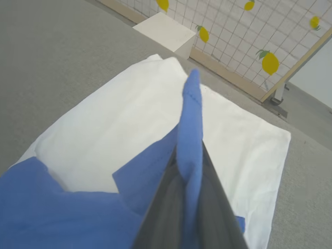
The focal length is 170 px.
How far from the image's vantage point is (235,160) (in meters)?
0.270

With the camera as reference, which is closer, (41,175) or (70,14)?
(41,175)

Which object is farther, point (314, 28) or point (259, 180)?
point (314, 28)

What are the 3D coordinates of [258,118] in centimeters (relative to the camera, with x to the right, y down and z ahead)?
(18.7, -1.3, 32.7)

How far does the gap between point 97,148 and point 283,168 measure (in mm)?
308

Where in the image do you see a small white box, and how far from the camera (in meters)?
[166, 31], 0.801 meters

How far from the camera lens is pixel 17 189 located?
0.210 m

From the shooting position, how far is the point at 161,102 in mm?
303

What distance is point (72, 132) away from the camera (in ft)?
0.840

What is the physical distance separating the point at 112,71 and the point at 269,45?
0.671 meters

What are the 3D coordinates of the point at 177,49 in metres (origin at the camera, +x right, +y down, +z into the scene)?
(0.050, -0.332, 0.751)

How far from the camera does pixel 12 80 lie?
11.43 inches

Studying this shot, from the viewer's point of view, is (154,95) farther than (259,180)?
Yes

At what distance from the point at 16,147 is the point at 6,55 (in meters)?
0.189

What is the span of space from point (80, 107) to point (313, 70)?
101.3 centimetres

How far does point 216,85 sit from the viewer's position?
363 mm

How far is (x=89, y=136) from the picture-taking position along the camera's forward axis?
0.257 m

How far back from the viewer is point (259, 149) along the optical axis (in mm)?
289
